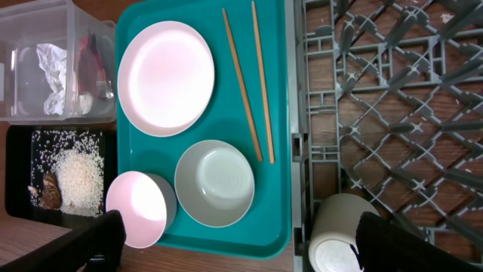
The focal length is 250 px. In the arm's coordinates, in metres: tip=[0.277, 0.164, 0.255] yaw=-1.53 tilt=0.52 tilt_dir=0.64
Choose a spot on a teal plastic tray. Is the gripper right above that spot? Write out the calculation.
Teal plastic tray: at (255, 238)
Going straight down, the gripper lands at: (290, 169)
Error right in the picture ≈ -0.062 m
Error up in the picture ≈ -0.118 m
Picture right, in the arm's axes = (cos(yaw), sin(yaw)) = (cos(-1.53), sin(-1.53)) = (0.041, -0.999)
Picture up, in the arm's axes = (-sin(yaw), cos(yaw)) = (0.999, 0.041)
Move = error right * picture right + error up * picture up = -0.062 * (0.041, -0.999) + (-0.118) * (0.999, 0.041) = (-0.120, 0.057) m
Target = tip + move = (0.277, 0.164) + (-0.120, 0.057) = (0.157, 0.221) m
Length of the move = sqrt((-0.120)^2 + 0.057^2) = 0.133 m
Lined up (within 0.02 m)? 0.133 >= 0.02, so no
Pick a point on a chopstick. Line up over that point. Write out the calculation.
Chopstick: at (227, 23)
Going straight down, the gripper lands at: (290, 169)
Error right in the picture ≈ -0.105 m
Error up in the picture ≈ 0.203 m
Picture right, in the arm's axes = (cos(yaw), sin(yaw)) = (cos(-1.53), sin(-1.53)) = (0.041, -0.999)
Picture up, in the arm's axes = (-sin(yaw), cos(yaw)) = (0.999, 0.041)
Move = error right * picture right + error up * picture up = -0.105 * (0.041, -0.999) + 0.203 * (0.999, 0.041) = (0.198, 0.113) m
Target = tip + move = (0.277, 0.164) + (0.198, 0.113) = (0.475, 0.277) m
Length of the move = sqrt(0.198^2 + 0.113^2) = 0.228 m
Lined up before moving (within 0.02 m)? 0.228 >= 0.02, so no
